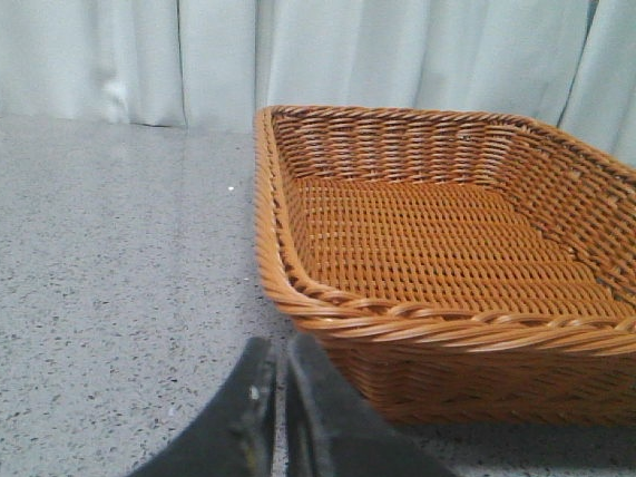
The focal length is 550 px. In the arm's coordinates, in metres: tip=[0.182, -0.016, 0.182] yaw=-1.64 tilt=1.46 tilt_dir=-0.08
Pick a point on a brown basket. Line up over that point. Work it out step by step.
Brown basket: at (451, 250)
Spot straight below the gripper: (278, 401)
Error right in the image ≈ 0.122 m
Error up in the image ≈ 0.228 m
Image right, in the arm's axes = (cos(yaw), sin(yaw)) = (cos(-1.64), sin(-1.64)) = (-0.069, -0.998)
Image up, in the arm's axes = (-sin(yaw), cos(yaw)) = (0.998, -0.069)
Move = error right × image right + error up × image up = 0.122 × (-0.069, -0.998) + 0.228 × (0.998, -0.069) = (0.219, -0.137) m
Target = tip + move = (0.182, -0.016) + (0.219, -0.137) = (0.401, -0.153) m
Distance to move = √(0.219² + (-0.137)²) = 0.258 m
Already lined up (within 0.02 m)? 0.258 ≥ 0.02, so no
